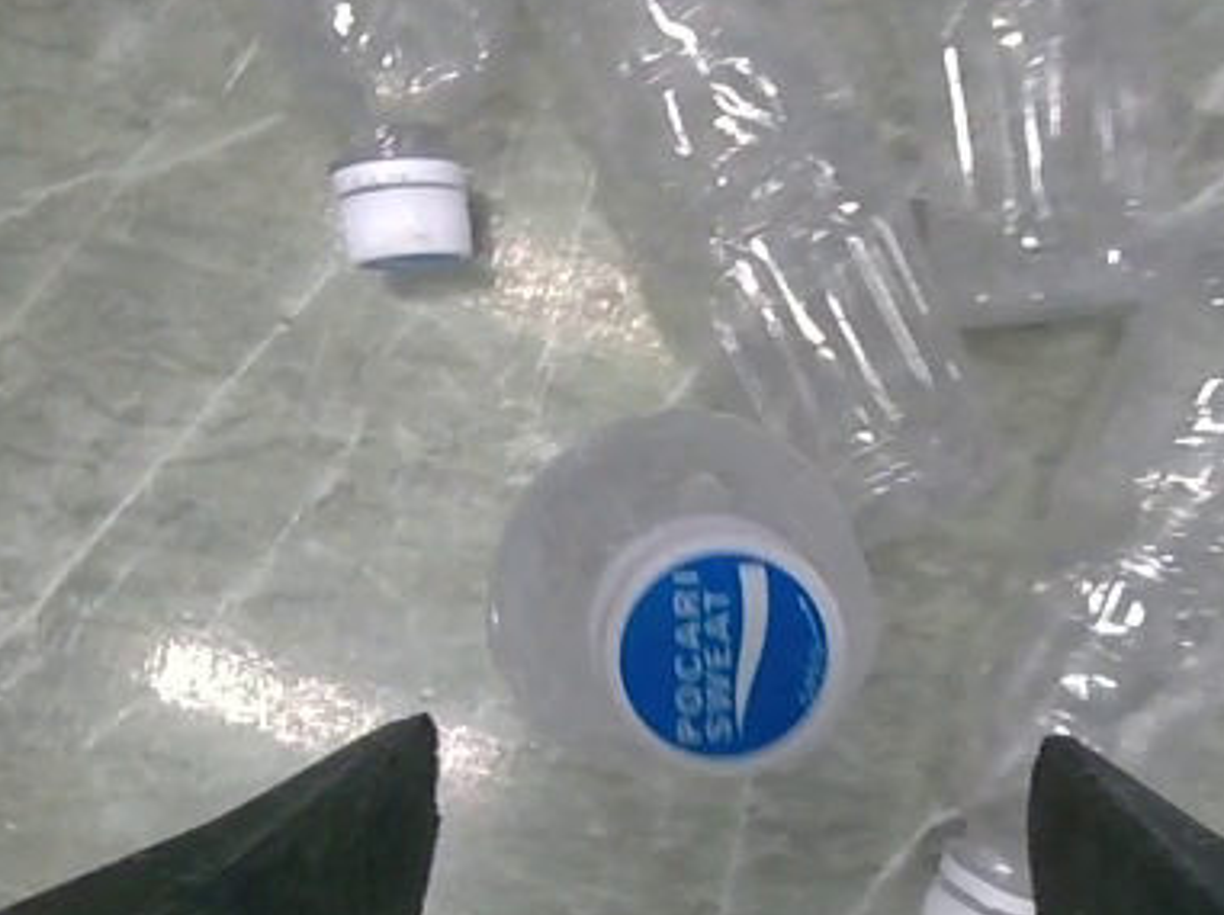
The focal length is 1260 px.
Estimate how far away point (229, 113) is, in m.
0.33
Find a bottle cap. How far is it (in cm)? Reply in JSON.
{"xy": [718, 627], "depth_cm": 14.5}
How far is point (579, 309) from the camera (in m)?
0.34
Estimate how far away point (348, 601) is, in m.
0.35
